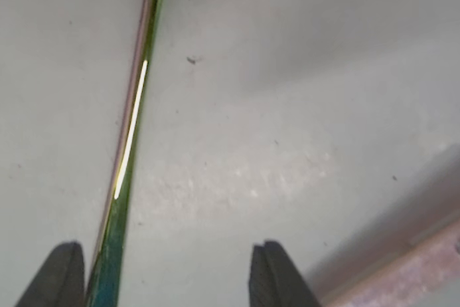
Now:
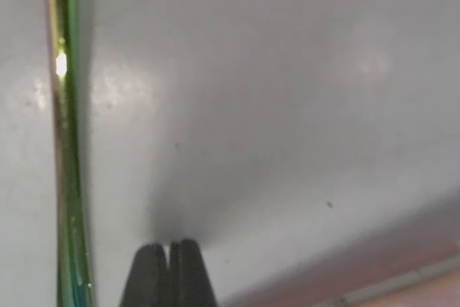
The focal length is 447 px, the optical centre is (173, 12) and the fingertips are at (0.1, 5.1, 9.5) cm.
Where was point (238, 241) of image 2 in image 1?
[312, 222]
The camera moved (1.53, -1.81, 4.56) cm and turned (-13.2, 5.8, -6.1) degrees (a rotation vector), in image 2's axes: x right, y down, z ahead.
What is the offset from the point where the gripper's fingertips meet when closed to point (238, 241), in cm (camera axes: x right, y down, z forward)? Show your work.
Same point in image 1: (312, 222)
Lens distortion: small
Without the rotation = (312, 222) rotated by (13.2, -5.8, 6.1) degrees = (240, 113)
Disparity in y = 113 - 241 = -128 px
Pixels from centre = 113 - 12 = 101 px
Depth = (focal length · move down - pixels from centre · move ahead) / disparity = (447 · (-1.81) - 101 · 4.56) / (-128) = (-809.07 - 460.56) / (-128) = -1269.63 / (-128) = 9.9 cm
Right of the camera ≈ 1.4 cm
Down from the camera ≈ 4.7 cm
Offset = (right, down, depth) - fingertips = (1.4, 4.7, 9.9) - (0.1, 5.1, 9.5) = (1.3, -0.4, 0.4) cm
Would closing now pinch that exact spot? maybe
